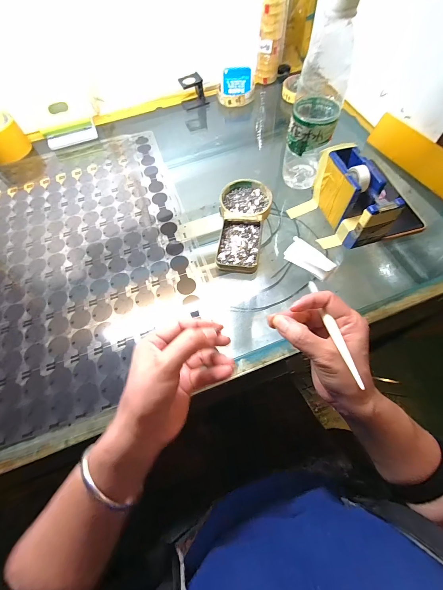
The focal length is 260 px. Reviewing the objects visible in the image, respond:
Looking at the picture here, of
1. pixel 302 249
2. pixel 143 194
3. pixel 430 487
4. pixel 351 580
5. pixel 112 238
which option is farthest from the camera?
pixel 143 194

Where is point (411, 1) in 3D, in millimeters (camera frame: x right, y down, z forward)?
(288, -446, 399)

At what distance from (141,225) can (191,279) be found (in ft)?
0.462

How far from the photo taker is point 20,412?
30.6cm

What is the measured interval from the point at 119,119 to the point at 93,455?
0.689 metres

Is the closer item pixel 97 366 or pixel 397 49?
pixel 97 366

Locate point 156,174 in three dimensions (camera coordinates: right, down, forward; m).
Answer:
(-0.120, -0.223, 0.484)

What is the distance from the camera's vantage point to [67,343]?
34.1 centimetres

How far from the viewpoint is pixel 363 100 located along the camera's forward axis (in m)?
0.523

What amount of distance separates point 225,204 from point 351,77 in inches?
15.35

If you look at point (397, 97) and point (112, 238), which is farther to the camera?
point (397, 97)

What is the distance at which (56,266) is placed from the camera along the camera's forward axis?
40.1cm

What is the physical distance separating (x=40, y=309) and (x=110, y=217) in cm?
18.2

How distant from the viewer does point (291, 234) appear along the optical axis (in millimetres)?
623

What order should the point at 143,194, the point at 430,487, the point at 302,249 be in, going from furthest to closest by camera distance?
the point at 143,194
the point at 302,249
the point at 430,487

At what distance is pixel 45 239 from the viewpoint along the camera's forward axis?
0.428m

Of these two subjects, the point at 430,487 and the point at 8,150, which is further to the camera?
the point at 8,150

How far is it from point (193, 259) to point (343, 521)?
1.084 ft

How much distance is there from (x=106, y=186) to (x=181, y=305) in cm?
29.1

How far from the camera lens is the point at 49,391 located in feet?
1.038

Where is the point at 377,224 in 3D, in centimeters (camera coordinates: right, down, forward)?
(19.7, -8.9, 33.1)

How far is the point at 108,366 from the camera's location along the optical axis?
32.5cm

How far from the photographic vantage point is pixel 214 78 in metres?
0.632
